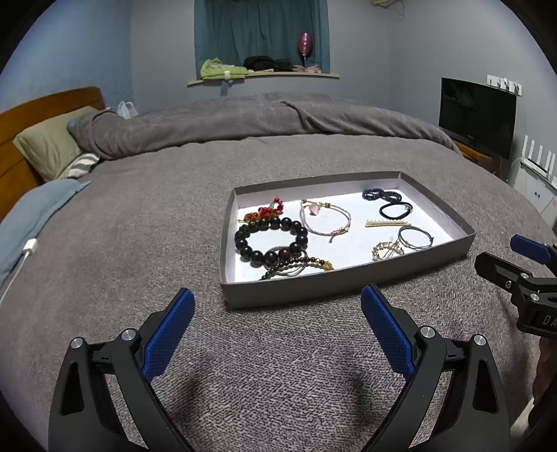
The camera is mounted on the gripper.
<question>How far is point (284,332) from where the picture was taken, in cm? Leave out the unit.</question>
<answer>15.6</answer>
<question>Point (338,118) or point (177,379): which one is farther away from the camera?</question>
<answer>point (338,118)</answer>
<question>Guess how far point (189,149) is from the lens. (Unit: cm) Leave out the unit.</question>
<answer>64.9</answer>
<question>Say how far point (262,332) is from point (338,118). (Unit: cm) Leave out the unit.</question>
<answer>77.9</answer>
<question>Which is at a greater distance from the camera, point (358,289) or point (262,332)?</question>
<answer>point (358,289)</answer>
